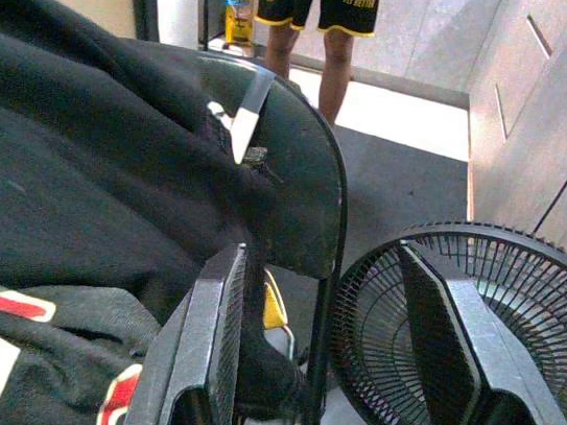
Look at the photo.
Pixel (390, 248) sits 50 centimeters from the camera.
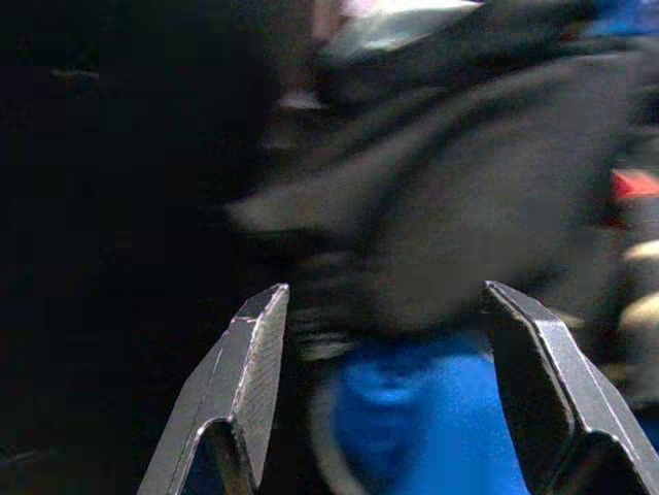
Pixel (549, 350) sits 8 centimeters from the camera.
